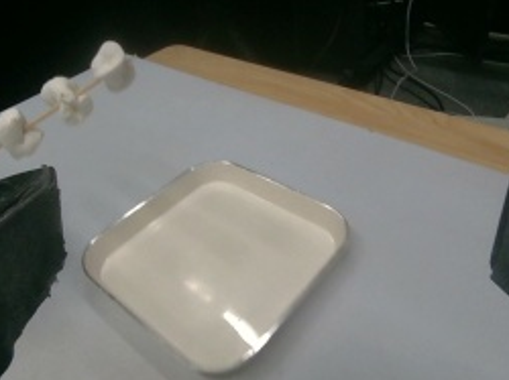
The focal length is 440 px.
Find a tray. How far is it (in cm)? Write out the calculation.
Location: (208, 261)
Edges: (149, 326), (271, 182)
Apparent size = √((271 - 149)² + (326 - 182)²) = 189 px
Real size ≈ 14.4 cm
Depth = focal length · real size / apparent size = 440 · 14.4 / 189 = 33.5 cm
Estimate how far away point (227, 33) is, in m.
1.425
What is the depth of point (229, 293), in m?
0.294
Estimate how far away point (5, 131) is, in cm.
22.9
